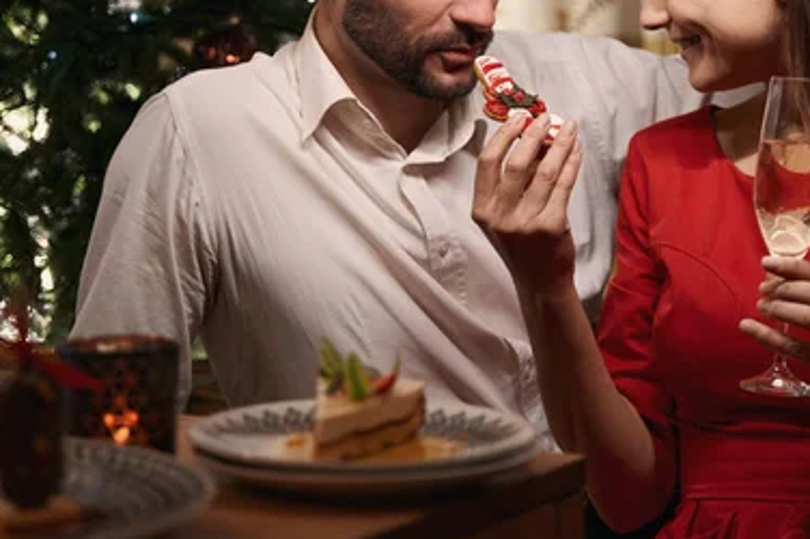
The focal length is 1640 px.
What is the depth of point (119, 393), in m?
1.20
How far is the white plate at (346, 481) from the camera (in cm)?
111.6
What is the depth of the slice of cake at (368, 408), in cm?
116.6
